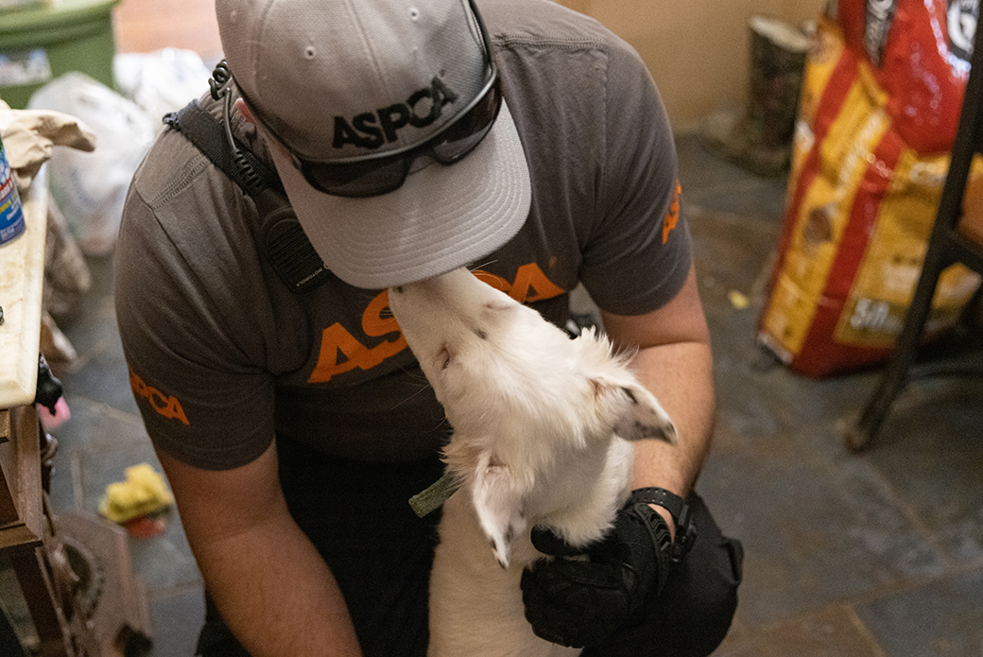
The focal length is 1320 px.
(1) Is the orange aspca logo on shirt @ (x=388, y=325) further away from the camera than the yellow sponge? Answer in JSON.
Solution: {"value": false}
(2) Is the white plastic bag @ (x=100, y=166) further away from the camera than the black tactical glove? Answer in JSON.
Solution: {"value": true}
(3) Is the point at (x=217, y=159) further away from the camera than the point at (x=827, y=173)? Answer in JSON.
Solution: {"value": false}
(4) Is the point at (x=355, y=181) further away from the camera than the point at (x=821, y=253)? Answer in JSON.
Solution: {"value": false}
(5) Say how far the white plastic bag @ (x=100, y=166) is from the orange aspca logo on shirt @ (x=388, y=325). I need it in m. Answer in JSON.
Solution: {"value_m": 1.12}
